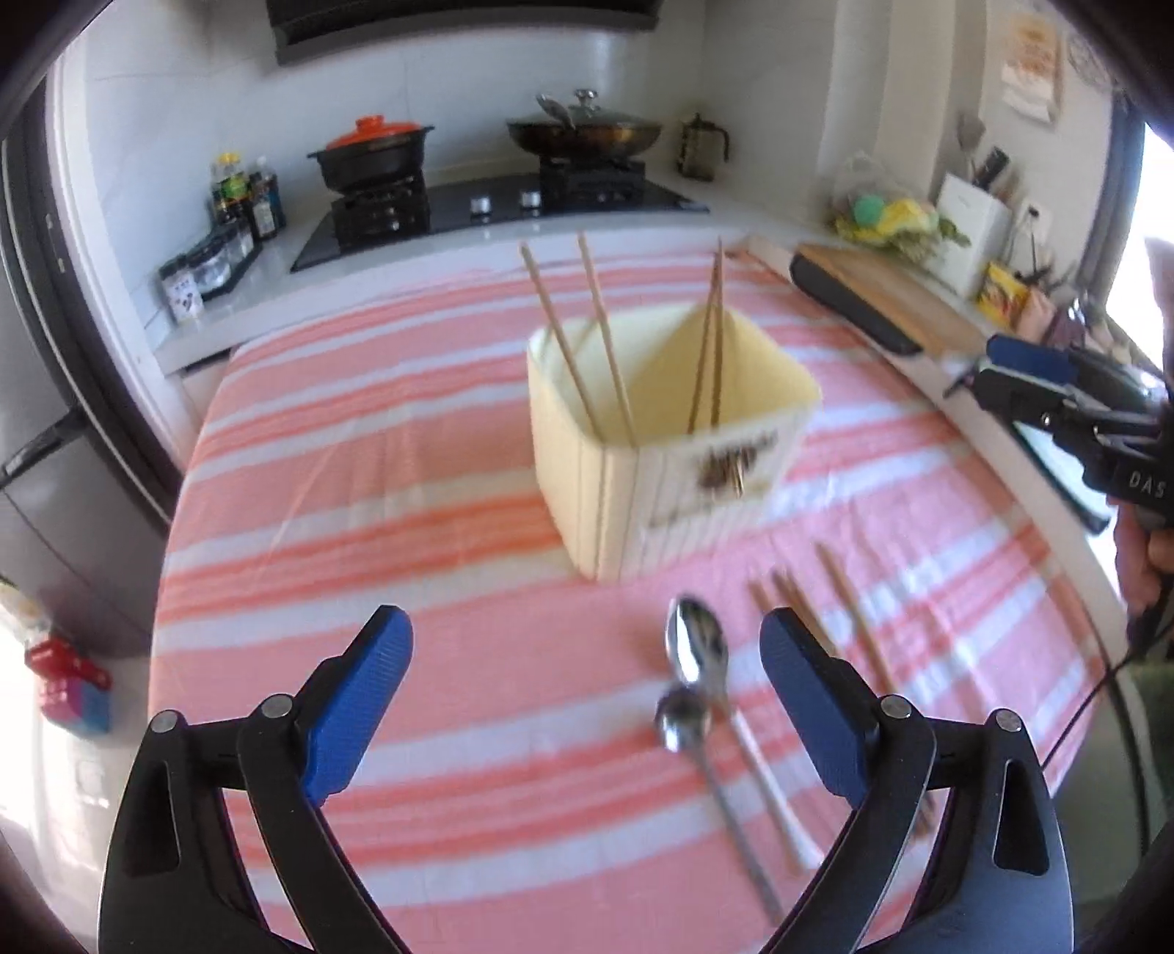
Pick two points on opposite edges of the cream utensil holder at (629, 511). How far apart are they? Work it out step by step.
Actual size ≈ 17.6 cm
Opposite edges: (656, 307), (699, 550)
Apparent size = √((699 − 656)² + (550 − 307)²) = 247 px
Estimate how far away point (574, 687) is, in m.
0.256
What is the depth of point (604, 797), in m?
0.211
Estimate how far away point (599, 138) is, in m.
0.641
